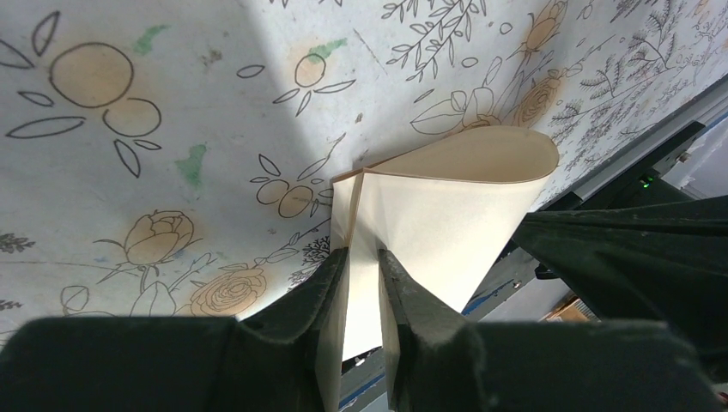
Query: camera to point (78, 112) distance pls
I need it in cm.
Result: approximately 6.7 cm
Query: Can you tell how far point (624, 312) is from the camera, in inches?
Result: approximately 6.2 in
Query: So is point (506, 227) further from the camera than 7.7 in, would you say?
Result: no
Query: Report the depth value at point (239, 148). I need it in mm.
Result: approximately 91 mm
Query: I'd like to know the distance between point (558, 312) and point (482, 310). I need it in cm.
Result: approximately 49.6 cm
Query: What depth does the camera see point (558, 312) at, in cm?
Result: approximately 75.3 cm
